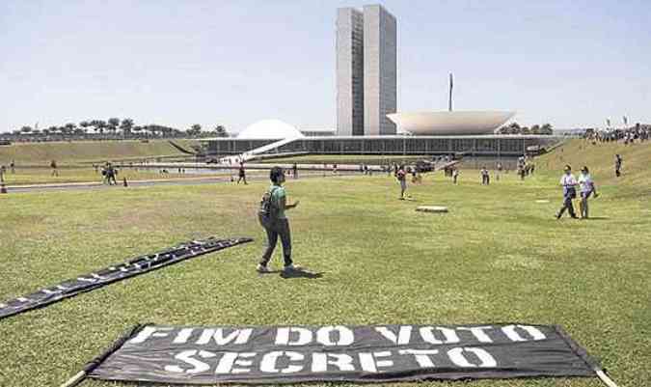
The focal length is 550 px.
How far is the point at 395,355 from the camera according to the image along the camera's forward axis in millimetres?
6273

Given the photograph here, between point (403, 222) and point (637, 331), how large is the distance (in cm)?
1035

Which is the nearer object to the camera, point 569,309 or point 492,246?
point 569,309

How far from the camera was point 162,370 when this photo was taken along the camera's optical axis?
5926 mm

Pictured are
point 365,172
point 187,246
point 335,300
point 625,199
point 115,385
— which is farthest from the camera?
point 365,172

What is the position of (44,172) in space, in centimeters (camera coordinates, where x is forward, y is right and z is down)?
(5484, -2782, -210)

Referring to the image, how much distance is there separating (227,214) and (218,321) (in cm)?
1135

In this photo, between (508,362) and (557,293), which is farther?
(557,293)

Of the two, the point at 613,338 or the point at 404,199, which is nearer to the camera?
the point at 613,338

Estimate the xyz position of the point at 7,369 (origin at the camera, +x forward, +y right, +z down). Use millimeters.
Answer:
(6016, -3460, 1908)

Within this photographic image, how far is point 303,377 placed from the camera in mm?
5754

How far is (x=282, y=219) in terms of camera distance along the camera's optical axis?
32.9 ft

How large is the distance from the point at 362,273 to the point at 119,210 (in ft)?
38.6

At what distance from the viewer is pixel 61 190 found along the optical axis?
28.9 metres

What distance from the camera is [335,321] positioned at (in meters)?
7.48

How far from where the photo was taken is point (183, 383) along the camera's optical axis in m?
5.63

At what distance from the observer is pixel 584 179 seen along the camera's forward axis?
17.7m

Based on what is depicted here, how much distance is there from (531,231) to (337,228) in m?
5.46

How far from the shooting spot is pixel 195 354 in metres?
6.32

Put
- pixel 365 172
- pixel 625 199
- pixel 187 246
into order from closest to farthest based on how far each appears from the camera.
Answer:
pixel 187 246
pixel 625 199
pixel 365 172

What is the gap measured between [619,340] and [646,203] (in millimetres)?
17676

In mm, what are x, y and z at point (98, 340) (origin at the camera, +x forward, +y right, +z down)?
(6875, -2816, 1821)

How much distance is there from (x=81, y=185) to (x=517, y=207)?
25.1 m
